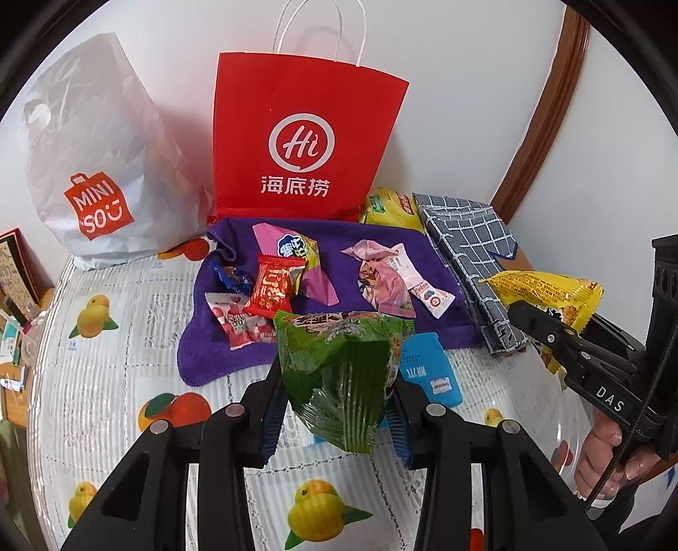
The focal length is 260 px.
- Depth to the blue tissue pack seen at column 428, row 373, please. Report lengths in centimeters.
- 23.1 cm.
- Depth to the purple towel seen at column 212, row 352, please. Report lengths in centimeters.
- 22.1 cm.
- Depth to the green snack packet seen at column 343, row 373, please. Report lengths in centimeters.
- 7.3 cm.
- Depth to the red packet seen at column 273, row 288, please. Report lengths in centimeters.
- 26.4 cm.
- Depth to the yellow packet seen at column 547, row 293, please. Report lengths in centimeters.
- 12.8 cm.
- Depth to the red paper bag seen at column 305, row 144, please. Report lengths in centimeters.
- 29.2 cm.
